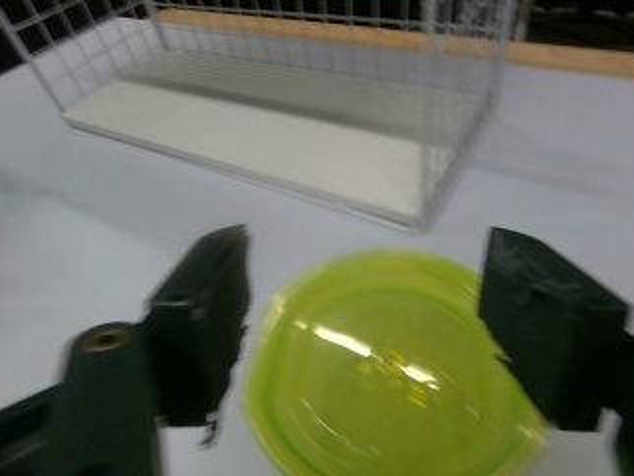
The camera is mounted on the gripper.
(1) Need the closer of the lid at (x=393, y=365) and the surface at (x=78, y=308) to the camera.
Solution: I'd say the lid at (x=393, y=365).
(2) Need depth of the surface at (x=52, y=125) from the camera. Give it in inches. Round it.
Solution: 18 inches.
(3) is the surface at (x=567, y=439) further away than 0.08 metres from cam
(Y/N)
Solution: Y
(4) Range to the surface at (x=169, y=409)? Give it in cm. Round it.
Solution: Roughly 8 centimetres from the viewpoint.
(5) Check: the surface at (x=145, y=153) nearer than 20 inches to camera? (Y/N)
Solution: Y
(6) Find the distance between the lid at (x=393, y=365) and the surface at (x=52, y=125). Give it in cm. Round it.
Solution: About 46 centimetres apart.
